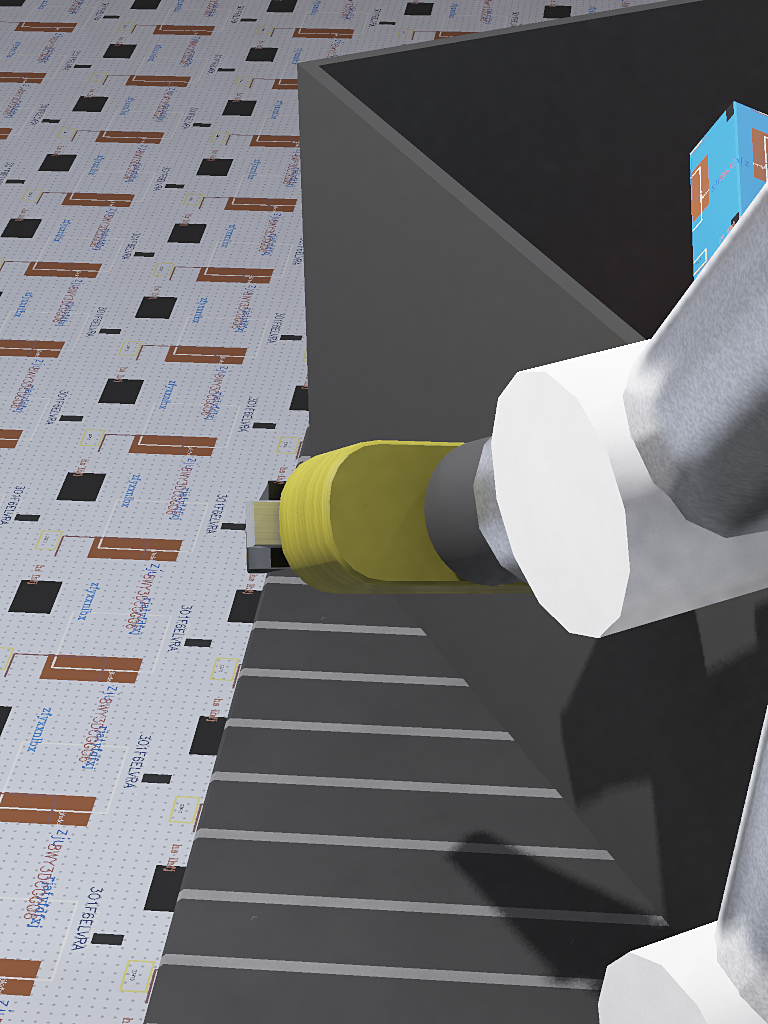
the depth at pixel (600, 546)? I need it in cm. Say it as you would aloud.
Sixty-eight centimetres
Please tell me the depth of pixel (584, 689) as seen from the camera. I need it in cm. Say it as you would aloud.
Ninety-six centimetres
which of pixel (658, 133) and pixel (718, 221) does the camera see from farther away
Pixel (658, 133)
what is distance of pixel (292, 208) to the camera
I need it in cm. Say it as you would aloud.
Three hundred six centimetres
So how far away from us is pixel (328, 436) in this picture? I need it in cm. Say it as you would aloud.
One hundred seventeen centimetres
